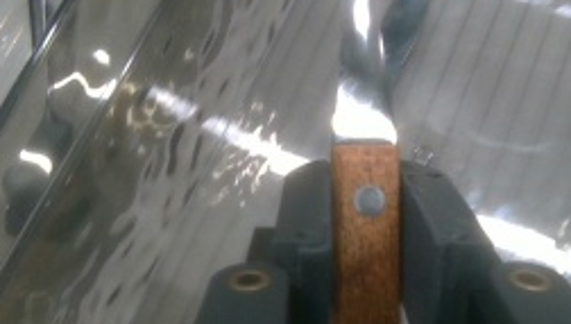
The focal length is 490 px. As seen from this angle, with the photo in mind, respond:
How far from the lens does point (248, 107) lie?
0.648 ft

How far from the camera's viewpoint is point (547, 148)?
6.98 inches

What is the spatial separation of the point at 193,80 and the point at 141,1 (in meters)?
0.031

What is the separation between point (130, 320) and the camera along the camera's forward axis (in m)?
0.179

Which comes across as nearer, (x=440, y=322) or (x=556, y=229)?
(x=440, y=322)

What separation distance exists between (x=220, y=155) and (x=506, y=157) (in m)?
0.108

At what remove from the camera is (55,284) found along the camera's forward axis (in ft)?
0.437

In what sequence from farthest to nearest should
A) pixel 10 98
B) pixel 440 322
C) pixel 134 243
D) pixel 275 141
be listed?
pixel 275 141 → pixel 134 243 → pixel 10 98 → pixel 440 322

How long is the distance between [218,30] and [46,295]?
9.2 cm

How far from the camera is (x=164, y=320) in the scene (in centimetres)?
17.9

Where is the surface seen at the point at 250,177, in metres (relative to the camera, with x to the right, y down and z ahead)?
(-0.013, 0.006, 0.190)

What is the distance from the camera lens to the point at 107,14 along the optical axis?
0.136 meters

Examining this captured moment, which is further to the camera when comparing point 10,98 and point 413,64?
point 413,64

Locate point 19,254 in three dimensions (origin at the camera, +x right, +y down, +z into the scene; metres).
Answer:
(-0.061, 0.021, 0.117)

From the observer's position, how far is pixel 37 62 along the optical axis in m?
0.128

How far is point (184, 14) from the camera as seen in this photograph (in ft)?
0.459

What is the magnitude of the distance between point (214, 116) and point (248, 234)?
1.78 inches

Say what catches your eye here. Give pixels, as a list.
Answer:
- wooden-handled fork (363, 225)
